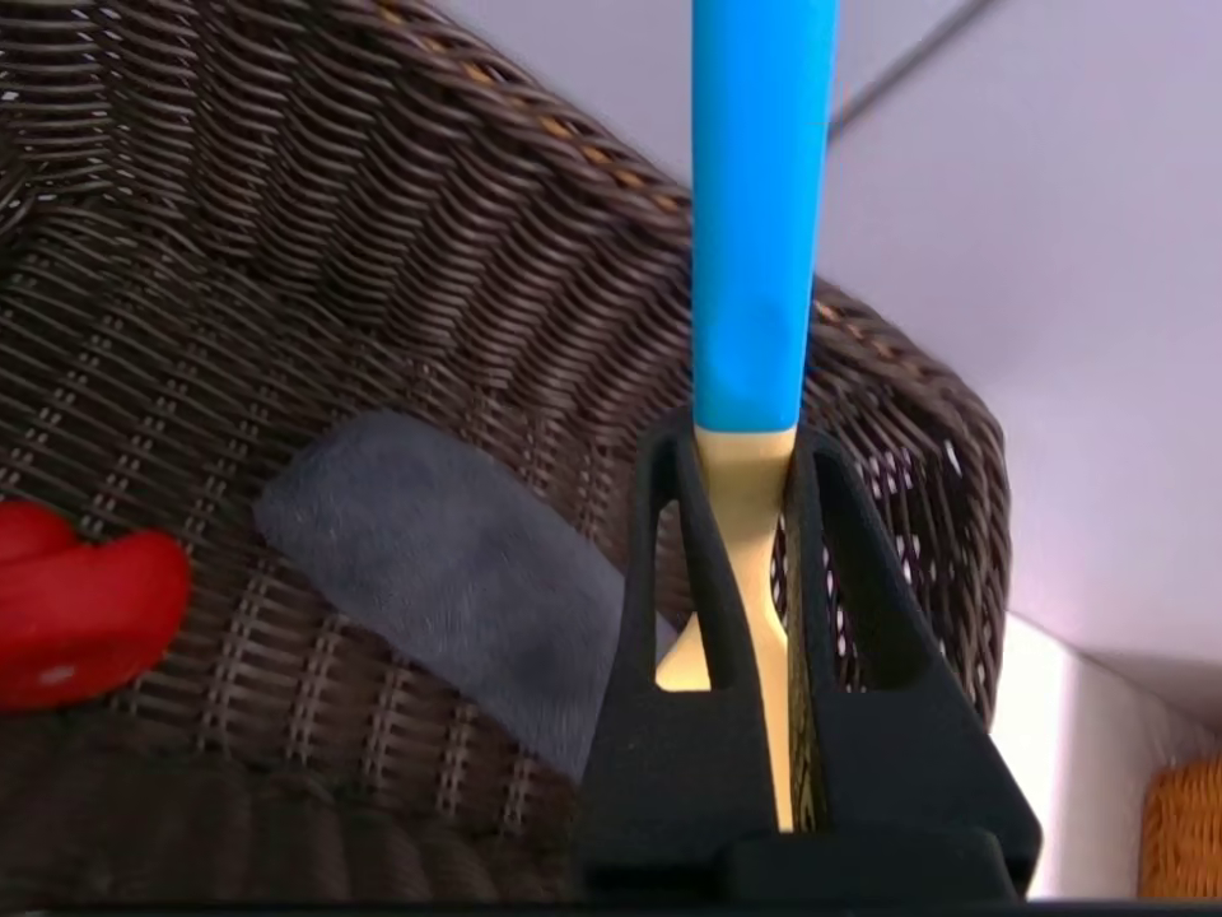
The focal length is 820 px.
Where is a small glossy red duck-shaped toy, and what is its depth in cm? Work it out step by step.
Location: (42, 611)
Edges: (45, 506), (45, 707)
Apparent size = 707 − 506 = 201 px
Actual size ≈ 4.4 cm
Distance = focal length × actual size / apparent size = 820 × 4.4 / 201 = 18.0 cm
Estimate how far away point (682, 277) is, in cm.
21.3
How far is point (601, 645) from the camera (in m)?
0.215
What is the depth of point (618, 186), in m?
0.194
